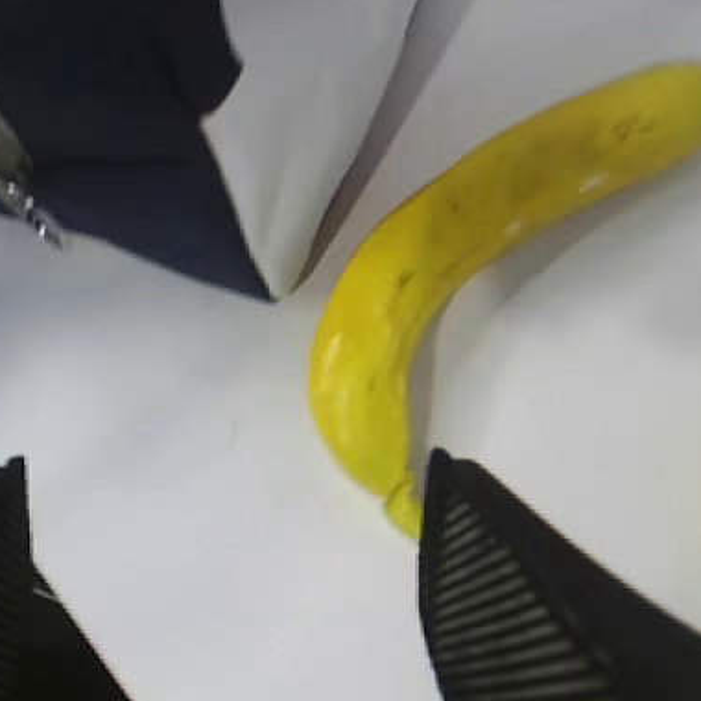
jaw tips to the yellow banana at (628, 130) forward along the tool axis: 0.20m
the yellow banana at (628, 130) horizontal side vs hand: Right
